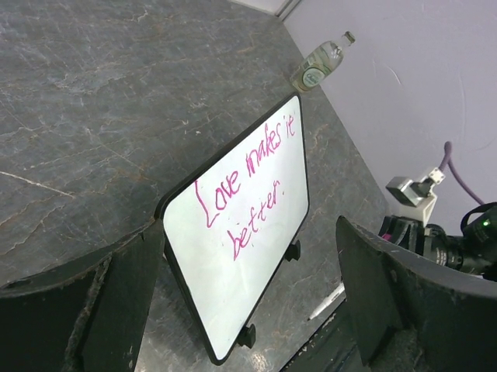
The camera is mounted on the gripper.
Prompt: What distance lies between the whiteboard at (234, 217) and the tips of the gripper? Use mm.
Response: 158 millimetres

Prompt: Robot, is the marker under 200 millimetres from your finger tips?
Response: nope

